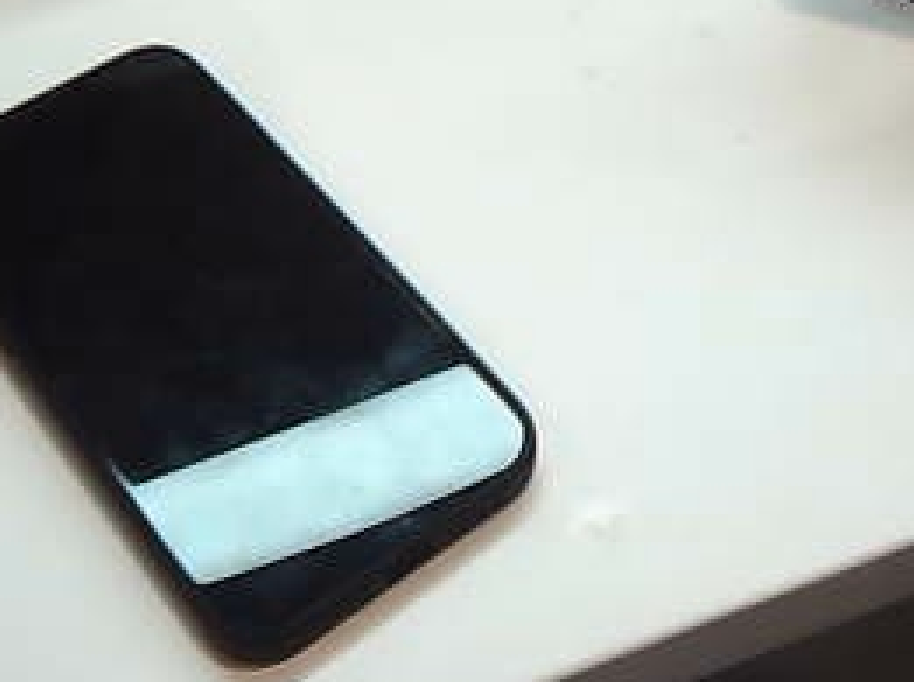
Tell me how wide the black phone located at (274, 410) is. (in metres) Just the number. 0.081
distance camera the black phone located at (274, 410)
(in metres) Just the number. 0.342
